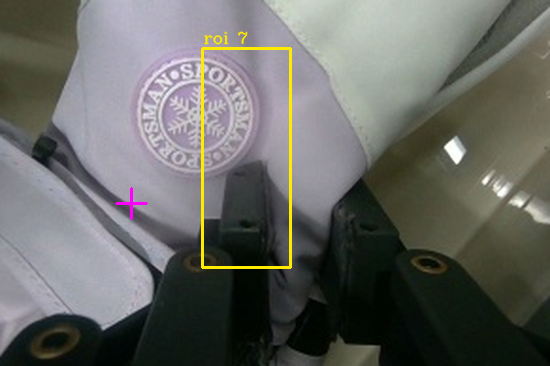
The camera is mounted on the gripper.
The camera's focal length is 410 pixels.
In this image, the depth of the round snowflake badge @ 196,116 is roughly eighty-two millimetres.
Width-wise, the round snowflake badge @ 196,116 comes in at twenty-four millimetres.
